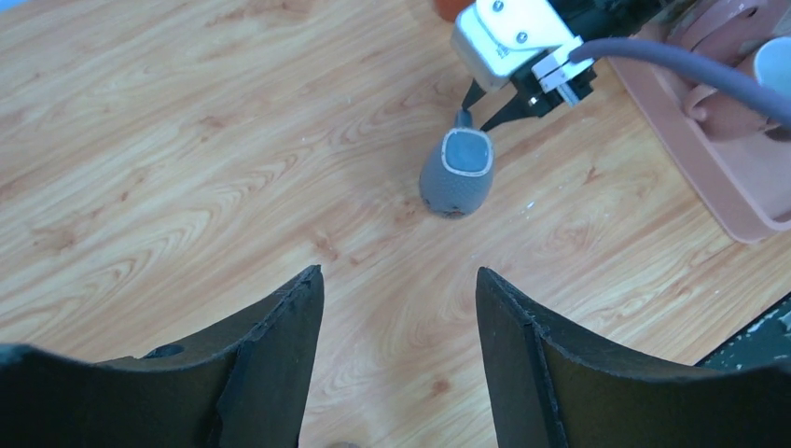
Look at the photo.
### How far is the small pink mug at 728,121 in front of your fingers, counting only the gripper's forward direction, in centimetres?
23.0 cm

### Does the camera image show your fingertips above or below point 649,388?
above

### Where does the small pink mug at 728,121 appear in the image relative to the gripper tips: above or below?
above

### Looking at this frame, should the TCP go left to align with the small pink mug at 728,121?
no

